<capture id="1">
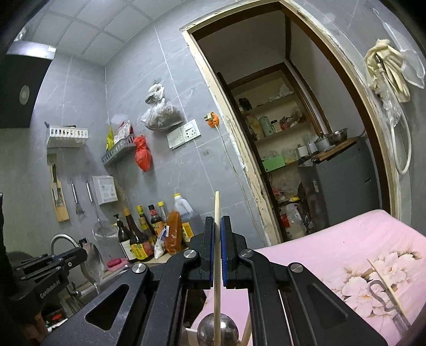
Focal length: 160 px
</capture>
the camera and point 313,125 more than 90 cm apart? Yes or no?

Yes

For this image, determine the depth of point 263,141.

~191.9 cm

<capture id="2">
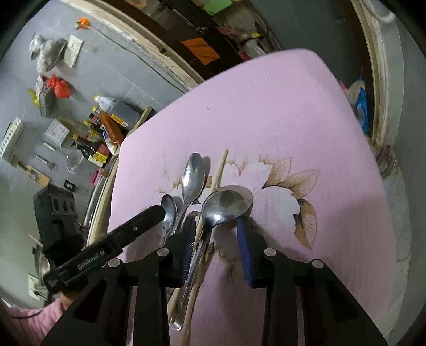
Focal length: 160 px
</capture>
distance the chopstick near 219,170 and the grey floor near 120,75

~66.0 cm

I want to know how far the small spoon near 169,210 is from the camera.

~18.4 cm

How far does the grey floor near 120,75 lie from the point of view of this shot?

~48.7 cm

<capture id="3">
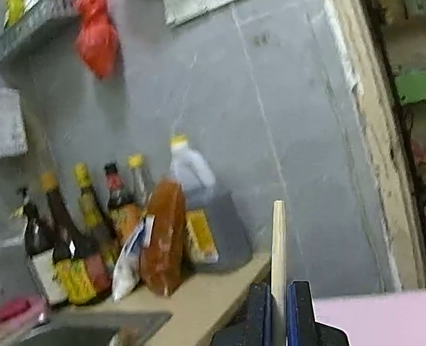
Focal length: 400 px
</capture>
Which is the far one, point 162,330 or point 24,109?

Point 24,109

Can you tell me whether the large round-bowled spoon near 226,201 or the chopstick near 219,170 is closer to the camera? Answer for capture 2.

The large round-bowled spoon

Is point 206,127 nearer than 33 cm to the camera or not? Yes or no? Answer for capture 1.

No

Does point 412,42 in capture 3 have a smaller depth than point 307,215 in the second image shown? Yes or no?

No

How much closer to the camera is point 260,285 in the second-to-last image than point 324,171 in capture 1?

79.3 cm

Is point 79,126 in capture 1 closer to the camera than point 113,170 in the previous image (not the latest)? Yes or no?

No

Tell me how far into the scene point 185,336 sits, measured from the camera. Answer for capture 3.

~50.7 cm

